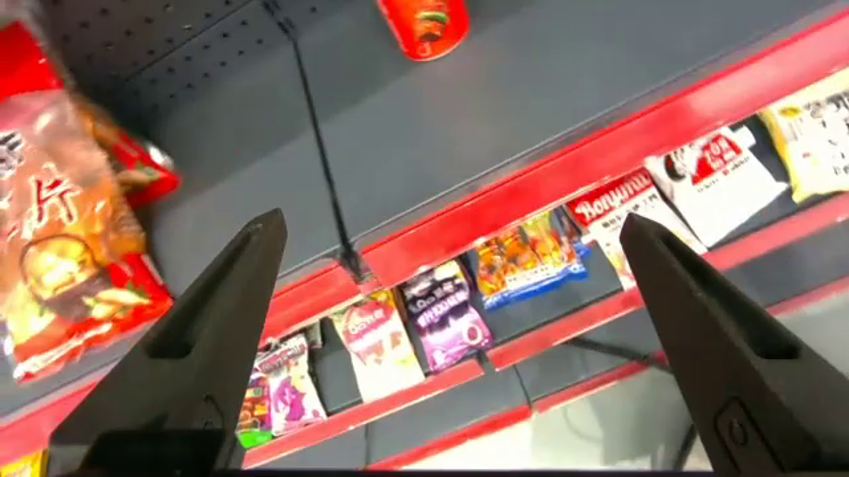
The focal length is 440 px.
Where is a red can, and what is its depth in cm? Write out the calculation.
Location: (429, 21)
Edge pixels: (391, 30), (467, 30)
Span in pixels = 467 - 391 = 76 px
Actual span ≈ 6.3 cm
Distance from the camera = focal length · actual span / span in pixels = 440 · 6.3 / 76 = 36.5 cm
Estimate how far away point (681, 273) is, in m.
0.101
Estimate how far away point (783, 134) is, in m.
0.614
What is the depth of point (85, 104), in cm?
40.9
